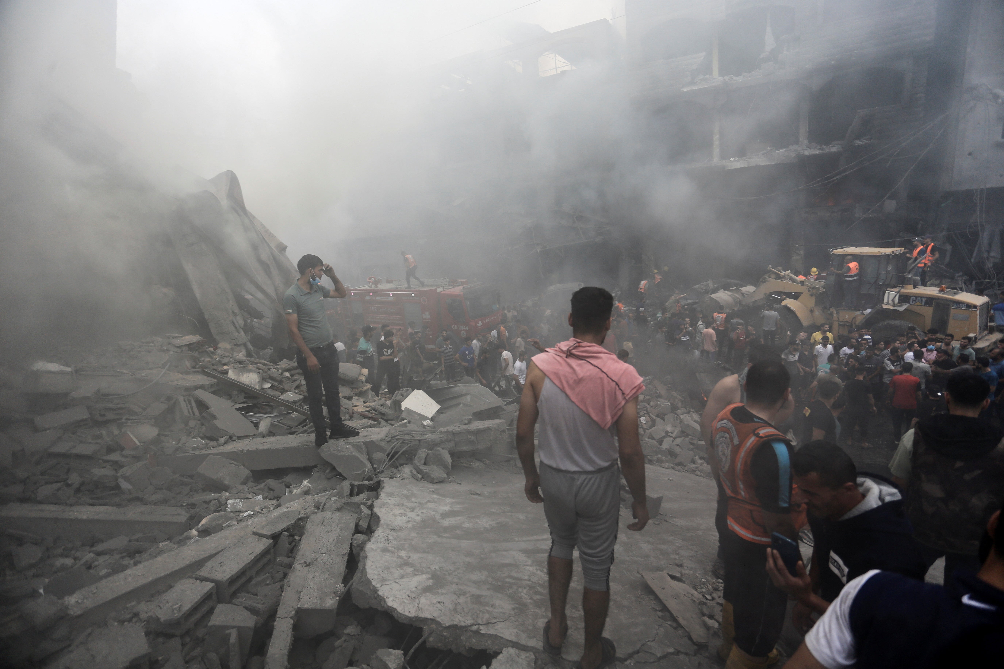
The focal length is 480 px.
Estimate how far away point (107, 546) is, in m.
2.94
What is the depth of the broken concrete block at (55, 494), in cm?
331.6
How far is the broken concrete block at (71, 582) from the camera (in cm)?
256.8
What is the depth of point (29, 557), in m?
2.74
